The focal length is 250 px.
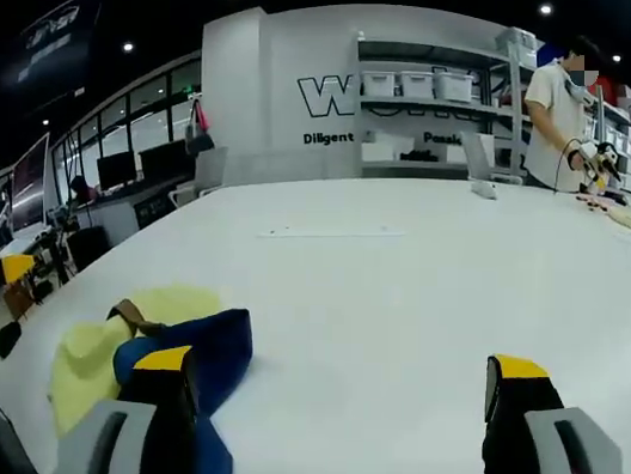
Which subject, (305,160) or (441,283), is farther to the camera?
(305,160)

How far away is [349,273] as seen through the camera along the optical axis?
1.138 ft

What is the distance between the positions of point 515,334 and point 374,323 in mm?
158

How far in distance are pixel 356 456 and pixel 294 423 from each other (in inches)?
2.07

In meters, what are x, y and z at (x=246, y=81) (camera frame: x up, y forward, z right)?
(1.592, 2.191, -0.742)

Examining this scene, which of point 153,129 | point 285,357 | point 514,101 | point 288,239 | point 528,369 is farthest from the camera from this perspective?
point 153,129

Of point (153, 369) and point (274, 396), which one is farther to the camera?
point (274, 396)

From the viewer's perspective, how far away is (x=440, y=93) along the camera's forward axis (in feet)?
5.557

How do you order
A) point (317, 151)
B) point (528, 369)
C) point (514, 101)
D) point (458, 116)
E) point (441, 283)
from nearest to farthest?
1. point (528, 369)
2. point (441, 283)
3. point (317, 151)
4. point (514, 101)
5. point (458, 116)

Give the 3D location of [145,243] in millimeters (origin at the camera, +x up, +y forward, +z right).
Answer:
(-15, 536, -434)

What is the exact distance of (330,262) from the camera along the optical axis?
380mm

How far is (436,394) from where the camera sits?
155 mm

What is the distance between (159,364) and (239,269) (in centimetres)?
31.0

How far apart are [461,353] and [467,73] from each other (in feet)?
10.266

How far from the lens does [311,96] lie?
7.882 feet

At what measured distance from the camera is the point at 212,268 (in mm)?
392

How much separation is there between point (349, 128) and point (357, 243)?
2.367 meters

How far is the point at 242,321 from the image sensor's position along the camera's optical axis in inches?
7.71

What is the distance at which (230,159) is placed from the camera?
2.248 meters

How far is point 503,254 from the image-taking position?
0.343 metres

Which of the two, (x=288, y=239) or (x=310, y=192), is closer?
(x=288, y=239)

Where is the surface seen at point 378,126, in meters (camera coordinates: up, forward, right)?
(1.166, 2.413, 0.639)

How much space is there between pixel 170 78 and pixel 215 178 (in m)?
2.484
